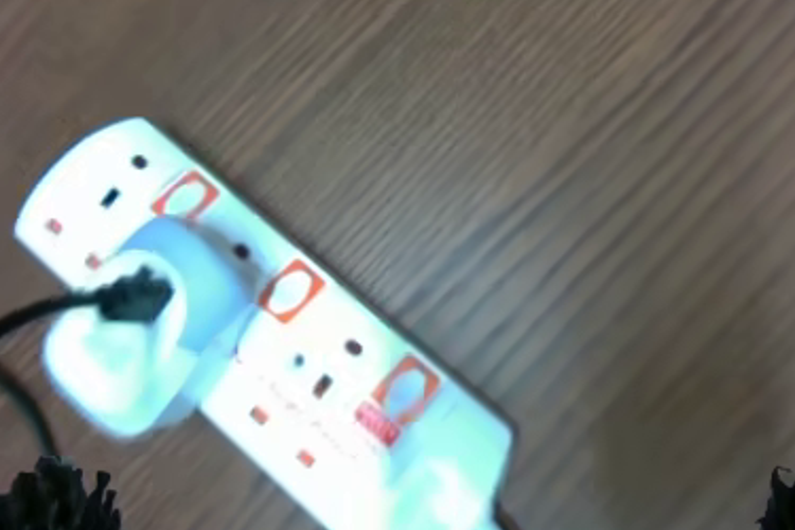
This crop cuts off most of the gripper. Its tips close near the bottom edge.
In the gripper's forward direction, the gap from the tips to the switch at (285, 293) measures 148 millimetres.
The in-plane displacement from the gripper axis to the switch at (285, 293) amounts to 61 millimetres to the left and 43 millimetres down.
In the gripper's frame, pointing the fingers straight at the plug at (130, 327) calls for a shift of 103 millimetres to the left and 39 millimetres down.
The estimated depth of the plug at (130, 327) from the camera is 218 millimetres.
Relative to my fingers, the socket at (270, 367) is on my left.
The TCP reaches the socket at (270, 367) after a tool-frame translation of 65 millimetres to the left, 66 millimetres down and 134 millimetres forward.
